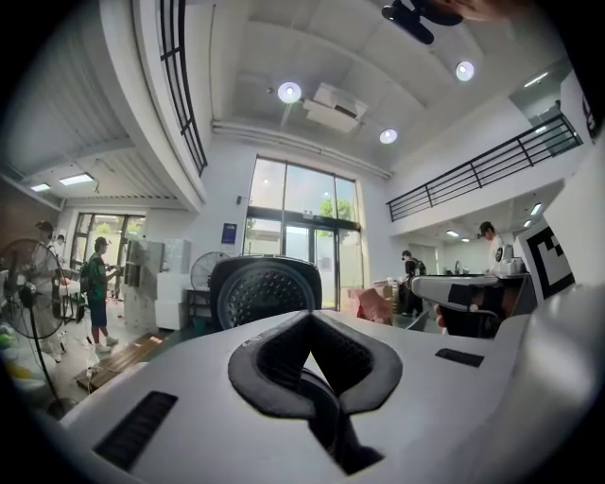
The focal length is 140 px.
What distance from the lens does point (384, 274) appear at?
420.1 centimetres

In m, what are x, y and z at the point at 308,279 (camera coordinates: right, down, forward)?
(0.003, 0.089, 0.329)

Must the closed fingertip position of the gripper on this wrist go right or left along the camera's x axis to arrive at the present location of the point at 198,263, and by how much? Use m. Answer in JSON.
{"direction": "left", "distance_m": 2.129}

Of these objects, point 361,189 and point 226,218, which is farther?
point 361,189

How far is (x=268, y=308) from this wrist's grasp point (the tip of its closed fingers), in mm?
250

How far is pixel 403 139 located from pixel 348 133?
2.031 metres

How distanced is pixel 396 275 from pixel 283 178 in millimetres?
4829

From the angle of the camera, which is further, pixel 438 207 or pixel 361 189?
pixel 361 189

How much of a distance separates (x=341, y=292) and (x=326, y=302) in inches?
20.44

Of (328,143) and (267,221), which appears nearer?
(267,221)

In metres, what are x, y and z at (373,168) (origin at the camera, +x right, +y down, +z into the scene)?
(2.394, -2.629, 4.586)

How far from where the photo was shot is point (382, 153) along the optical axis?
4.881 m

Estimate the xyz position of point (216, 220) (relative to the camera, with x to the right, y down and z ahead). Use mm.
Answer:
(-2001, -456, 2822)

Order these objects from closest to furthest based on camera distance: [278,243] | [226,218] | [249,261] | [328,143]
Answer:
[249,261]
[226,218]
[278,243]
[328,143]

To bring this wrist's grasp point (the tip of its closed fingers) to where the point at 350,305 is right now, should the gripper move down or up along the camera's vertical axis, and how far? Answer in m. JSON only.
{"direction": "down", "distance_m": 1.436}

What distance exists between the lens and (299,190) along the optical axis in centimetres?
404.0

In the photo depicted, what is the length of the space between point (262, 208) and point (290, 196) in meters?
0.892

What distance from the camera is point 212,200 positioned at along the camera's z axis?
2862 millimetres

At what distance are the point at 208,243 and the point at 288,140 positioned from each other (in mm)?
3407

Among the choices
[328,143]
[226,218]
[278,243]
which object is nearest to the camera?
[226,218]

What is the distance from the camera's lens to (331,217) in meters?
4.220

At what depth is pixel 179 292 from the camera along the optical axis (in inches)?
75.54

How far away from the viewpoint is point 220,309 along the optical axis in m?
0.276

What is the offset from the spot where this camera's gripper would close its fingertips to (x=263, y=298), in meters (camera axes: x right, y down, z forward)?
(-0.110, 0.079, 0.203)

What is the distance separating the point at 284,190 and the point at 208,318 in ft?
11.537

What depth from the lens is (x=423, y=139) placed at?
3278 mm

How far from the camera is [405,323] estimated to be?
2.427 metres
